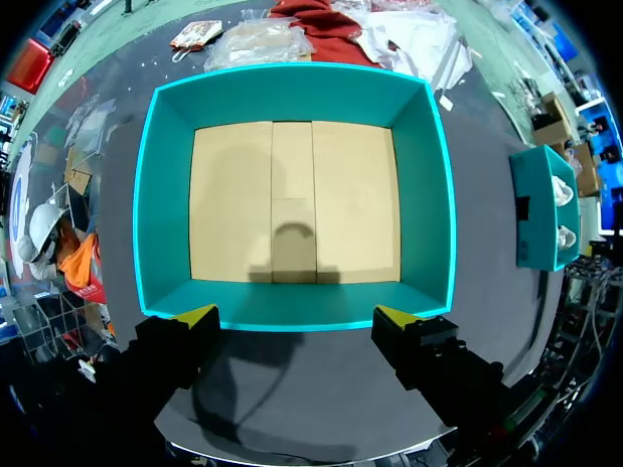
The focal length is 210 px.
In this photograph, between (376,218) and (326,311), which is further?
(376,218)

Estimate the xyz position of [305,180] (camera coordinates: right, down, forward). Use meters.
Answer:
(-0.009, -0.082, 0.326)

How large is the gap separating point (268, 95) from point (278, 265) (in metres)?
0.254

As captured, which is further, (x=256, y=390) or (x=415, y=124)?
(x=256, y=390)

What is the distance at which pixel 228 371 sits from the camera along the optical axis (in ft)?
1.073

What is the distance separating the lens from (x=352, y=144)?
0.329m

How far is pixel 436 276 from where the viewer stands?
0.233m

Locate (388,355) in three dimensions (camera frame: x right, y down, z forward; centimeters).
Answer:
(3.8, 5.9, 8.6)

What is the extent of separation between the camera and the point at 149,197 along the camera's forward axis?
207mm

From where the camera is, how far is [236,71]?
0.617 feet

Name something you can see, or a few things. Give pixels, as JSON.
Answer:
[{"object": "shoebox", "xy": [543, 207]}]

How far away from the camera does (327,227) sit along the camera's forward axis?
1.082 feet

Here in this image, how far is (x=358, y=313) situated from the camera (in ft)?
0.713

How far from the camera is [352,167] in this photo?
12.99 inches

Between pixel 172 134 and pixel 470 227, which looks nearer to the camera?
pixel 172 134

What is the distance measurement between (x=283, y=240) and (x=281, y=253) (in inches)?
0.81

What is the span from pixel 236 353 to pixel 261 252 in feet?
0.657

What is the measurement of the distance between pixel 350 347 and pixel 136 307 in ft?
1.441
